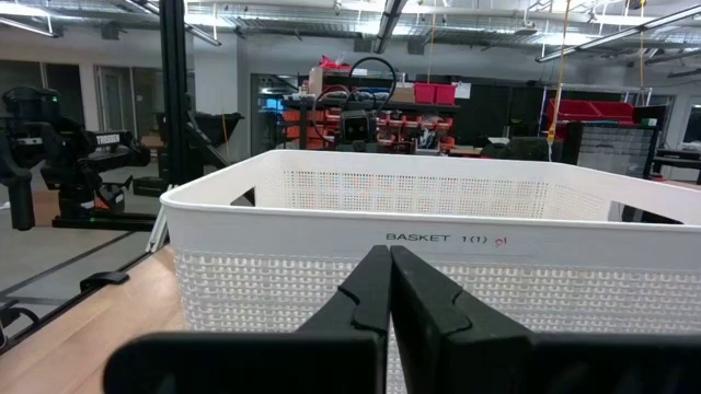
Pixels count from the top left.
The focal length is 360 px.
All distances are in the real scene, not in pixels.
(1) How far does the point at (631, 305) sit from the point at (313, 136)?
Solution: 2.30 meters
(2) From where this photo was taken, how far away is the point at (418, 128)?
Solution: 2.03 meters
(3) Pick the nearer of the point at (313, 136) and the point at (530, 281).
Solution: the point at (530, 281)
